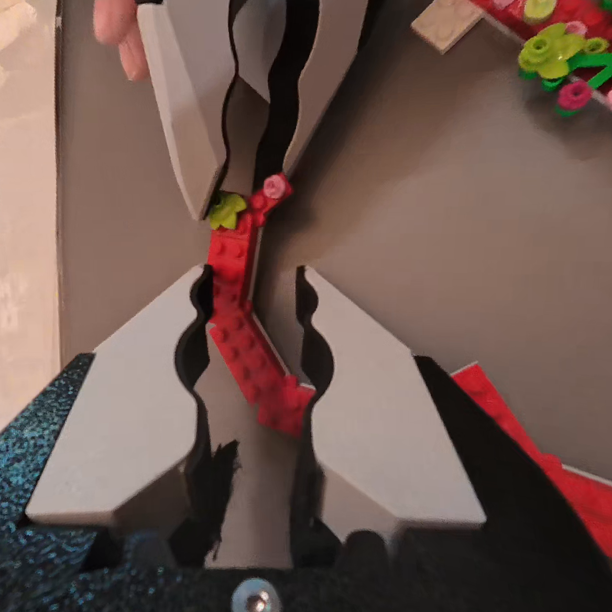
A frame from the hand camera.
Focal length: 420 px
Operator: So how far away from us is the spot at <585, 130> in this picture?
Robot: 0.142 m
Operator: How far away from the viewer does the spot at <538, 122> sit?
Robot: 0.146 m
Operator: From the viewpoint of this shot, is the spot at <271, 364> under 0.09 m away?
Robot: no
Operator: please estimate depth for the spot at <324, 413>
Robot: 0.081 m
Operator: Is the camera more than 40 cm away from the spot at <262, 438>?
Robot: no
